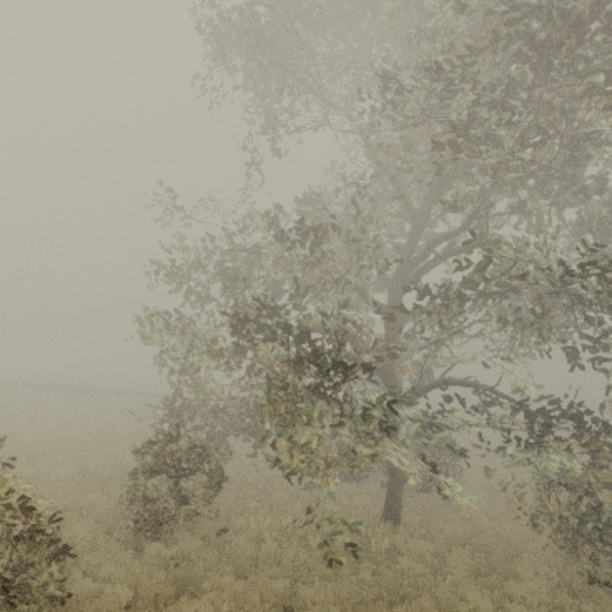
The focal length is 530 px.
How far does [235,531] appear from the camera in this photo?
12.5 meters

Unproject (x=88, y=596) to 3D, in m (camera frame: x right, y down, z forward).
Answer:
(-3.74, 4.99, 8.62)

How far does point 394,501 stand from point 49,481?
9.59 metres

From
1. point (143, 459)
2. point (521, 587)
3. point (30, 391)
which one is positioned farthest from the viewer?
point (30, 391)

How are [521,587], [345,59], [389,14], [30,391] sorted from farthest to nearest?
[30,391], [345,59], [389,14], [521,587]

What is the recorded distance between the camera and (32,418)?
935 inches

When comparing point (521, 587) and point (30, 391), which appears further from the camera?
point (30, 391)

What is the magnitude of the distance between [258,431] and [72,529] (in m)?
6.41

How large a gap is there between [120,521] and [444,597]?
6.76 meters

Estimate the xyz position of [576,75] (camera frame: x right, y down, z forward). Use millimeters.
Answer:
(3794, -3240, 8067)

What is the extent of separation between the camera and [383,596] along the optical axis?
1022 cm

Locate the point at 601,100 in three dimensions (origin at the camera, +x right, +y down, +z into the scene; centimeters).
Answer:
(402, -280, 783)

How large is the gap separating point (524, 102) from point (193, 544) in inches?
429

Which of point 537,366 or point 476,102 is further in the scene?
point 537,366

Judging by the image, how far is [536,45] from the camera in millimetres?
7943

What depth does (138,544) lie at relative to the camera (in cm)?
1155

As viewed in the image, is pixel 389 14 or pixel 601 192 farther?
pixel 389 14

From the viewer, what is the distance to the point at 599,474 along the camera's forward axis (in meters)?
10.5

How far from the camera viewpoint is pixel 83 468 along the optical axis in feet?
53.6

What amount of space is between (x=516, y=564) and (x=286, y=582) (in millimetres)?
5685

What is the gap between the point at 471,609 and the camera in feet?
32.7
